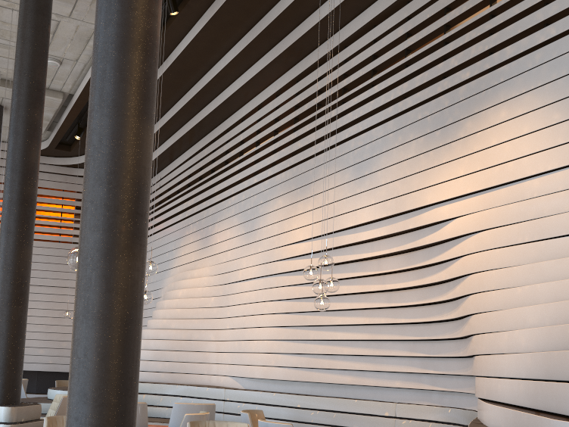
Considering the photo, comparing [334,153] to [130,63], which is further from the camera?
[334,153]

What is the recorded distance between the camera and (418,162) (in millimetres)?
6815

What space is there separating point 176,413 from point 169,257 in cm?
535

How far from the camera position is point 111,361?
11.1ft

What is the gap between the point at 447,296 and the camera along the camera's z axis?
6532 mm

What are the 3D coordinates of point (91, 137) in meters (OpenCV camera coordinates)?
(-1.06, -0.41, 3.67)

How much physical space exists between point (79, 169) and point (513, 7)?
12.1 meters

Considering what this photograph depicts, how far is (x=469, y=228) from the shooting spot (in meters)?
6.08

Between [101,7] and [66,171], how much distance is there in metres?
12.7

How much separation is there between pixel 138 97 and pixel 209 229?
25.4ft

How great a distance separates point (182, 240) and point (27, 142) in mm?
5099

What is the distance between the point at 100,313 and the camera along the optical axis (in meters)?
3.41

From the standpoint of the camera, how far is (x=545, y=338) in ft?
14.7

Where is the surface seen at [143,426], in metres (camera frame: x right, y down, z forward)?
(-1.72, 2.59, 7.84)

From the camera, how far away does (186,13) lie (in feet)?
30.6

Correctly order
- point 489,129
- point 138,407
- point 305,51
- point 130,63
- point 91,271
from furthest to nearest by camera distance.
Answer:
point 305,51 > point 138,407 > point 489,129 > point 130,63 > point 91,271

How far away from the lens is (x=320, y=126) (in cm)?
872

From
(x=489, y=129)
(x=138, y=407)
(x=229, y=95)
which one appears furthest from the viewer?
(x=229, y=95)

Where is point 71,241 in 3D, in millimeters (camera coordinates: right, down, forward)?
(-5042, 644, 15583)

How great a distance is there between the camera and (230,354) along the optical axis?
9981 mm

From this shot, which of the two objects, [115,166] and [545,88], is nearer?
[115,166]

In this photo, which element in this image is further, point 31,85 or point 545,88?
point 31,85

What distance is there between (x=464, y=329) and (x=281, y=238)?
11.3 feet
